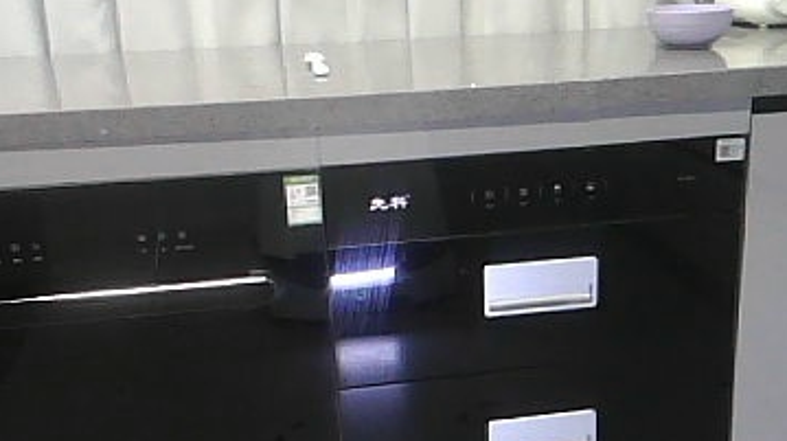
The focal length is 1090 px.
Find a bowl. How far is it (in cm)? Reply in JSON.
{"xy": [691, 25], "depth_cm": 162.4}
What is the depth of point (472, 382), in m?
1.55
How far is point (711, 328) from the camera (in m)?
1.60
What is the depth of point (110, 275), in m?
1.40
